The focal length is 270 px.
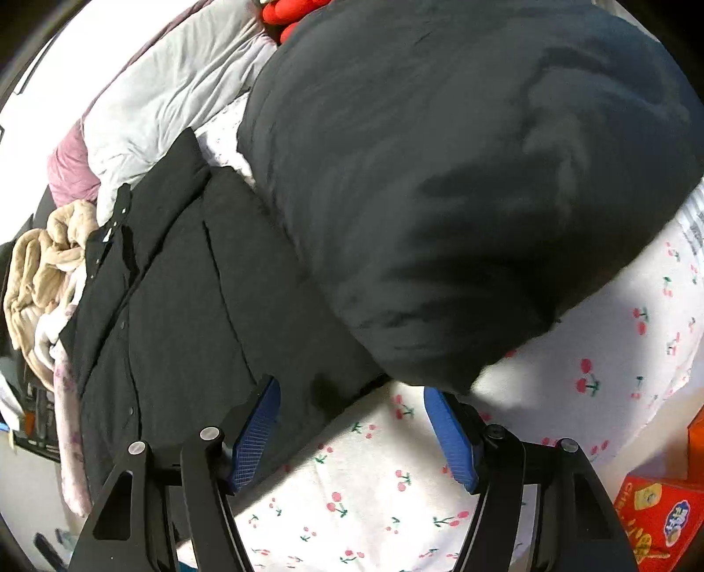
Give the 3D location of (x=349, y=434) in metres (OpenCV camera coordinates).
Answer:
(-0.003, 0.083, 0.161)

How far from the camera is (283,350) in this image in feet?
0.632

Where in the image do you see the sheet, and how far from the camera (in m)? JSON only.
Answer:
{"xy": [373, 506], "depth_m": 0.137}

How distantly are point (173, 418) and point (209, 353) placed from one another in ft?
0.290

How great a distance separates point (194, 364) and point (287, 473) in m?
0.139

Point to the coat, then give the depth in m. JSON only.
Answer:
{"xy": [185, 317], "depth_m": 0.253}

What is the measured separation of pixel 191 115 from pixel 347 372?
31.53 inches

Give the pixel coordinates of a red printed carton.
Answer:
[656, 524]

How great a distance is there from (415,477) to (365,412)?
0.175 feet

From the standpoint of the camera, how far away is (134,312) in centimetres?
31.7

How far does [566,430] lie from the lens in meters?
0.109

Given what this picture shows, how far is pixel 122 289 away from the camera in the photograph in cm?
34.8

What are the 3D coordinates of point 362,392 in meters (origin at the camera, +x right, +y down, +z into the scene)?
(0.006, 0.054, 0.164)

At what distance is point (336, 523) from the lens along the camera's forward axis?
14.0 cm

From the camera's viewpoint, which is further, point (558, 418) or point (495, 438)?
point (558, 418)

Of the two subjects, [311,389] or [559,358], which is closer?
[559,358]

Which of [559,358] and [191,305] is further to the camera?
[191,305]

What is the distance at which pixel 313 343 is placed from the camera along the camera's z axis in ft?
0.609

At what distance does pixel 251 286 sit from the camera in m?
0.228

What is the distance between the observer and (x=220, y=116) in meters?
0.423
